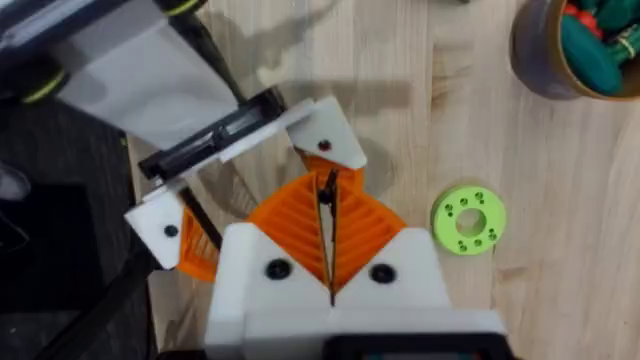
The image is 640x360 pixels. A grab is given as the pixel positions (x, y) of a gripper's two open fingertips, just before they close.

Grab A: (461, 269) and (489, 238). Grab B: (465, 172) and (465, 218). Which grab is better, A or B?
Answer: B

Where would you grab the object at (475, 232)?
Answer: [[434, 248], [464, 217]]

